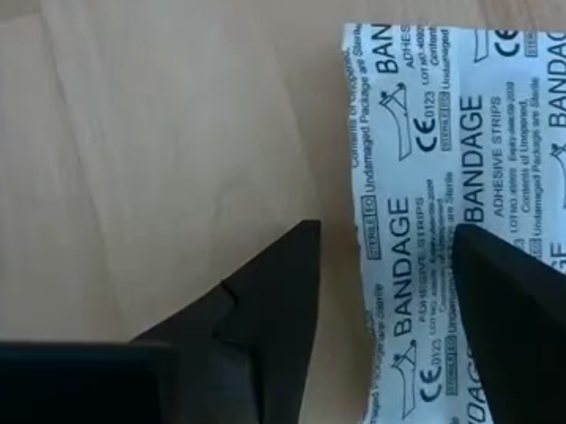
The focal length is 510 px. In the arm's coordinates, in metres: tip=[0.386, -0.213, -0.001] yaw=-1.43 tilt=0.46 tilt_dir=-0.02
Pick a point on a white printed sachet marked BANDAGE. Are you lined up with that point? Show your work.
White printed sachet marked BANDAGE: pixel (461, 134)
Spot straight below the gripper: (386, 243)
Offset right in the image ≈ 0.015 m
Offset up in the image ≈ 0.023 m
Image right, in the arm's axes = (cos(yaw), sin(yaw)) = (cos(-1.43), sin(-1.43)) = (0.140, -0.990)
Image up, in the arm's axes = (-sin(yaw), cos(yaw)) = (0.990, 0.140)
Move = offset right × image right + offset up × image up = 0.015 × (0.140, -0.990) + 0.023 × (0.990, 0.140) = (0.025, -0.012) m
New position = tip + move = (0.386, -0.213) + (0.025, -0.012) = (0.411, -0.225) m
Length of the move = √(0.025² + (-0.012)²) = 0.028 m
Lined up (within 0.02 m)? 0.028 ≥ 0.02, so no
